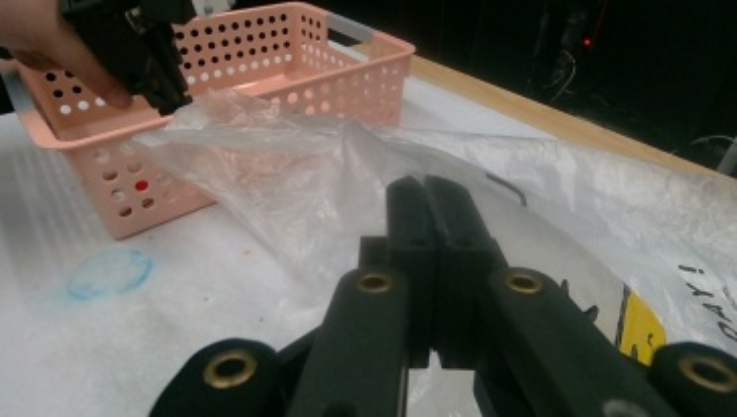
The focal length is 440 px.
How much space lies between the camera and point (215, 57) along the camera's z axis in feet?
1.651

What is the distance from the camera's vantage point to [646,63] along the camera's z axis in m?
1.492

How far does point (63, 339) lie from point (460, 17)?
1320 millimetres

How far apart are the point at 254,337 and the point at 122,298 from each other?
0.089m

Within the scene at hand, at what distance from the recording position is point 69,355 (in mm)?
241

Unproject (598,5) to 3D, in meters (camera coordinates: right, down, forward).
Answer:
(0.861, -0.763, 1.588)

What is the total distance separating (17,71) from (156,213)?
158 mm

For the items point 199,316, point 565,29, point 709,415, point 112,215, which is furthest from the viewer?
point 565,29

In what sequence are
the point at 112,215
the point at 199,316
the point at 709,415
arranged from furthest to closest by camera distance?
the point at 112,215 → the point at 199,316 → the point at 709,415

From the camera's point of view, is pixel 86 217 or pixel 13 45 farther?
pixel 86 217

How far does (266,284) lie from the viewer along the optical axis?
27.9 centimetres

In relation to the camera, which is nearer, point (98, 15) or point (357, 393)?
point (357, 393)

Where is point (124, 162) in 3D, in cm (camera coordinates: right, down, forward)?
(-15.2, -2.9, 28.0)

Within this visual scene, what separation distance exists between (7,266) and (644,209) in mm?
432

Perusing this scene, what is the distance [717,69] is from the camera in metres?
1.301

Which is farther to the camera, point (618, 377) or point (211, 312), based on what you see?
point (211, 312)

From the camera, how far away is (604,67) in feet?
5.402

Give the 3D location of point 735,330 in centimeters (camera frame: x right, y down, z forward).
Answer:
(20.4, 6.8, 23.5)

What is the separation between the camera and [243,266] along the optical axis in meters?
0.291

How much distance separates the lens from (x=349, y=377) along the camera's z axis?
0.054 metres

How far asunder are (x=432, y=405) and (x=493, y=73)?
1391 millimetres

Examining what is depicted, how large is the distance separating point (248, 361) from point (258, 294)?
0.722ft

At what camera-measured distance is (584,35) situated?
1667 mm
